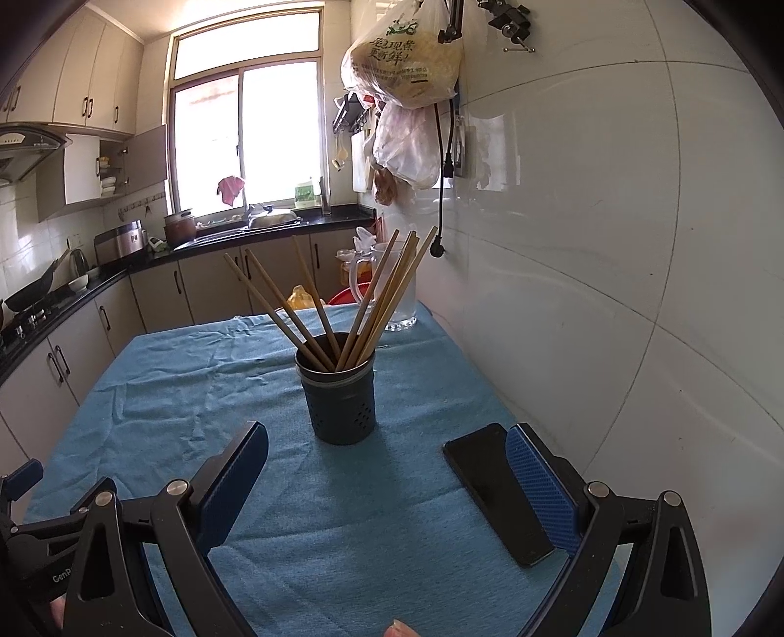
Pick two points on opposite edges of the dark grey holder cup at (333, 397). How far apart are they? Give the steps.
True size ≈ 7.0 cm
Edge pixels: (305, 398), (373, 396)
Size in the image = sqrt((373 - 305)^2 + (398 - 396)^2) = 68 px
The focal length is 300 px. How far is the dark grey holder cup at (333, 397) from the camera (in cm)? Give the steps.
Depth = focal length * true size / size in the image = 300 * 7.0 / 68 = 30.9 cm
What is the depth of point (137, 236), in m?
1.221
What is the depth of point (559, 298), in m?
0.383
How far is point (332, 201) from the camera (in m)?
1.809
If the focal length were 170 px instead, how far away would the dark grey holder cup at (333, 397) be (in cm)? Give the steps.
Depth = focal length * true size / size in the image = 170 * 7.0 / 68 = 17.5 cm
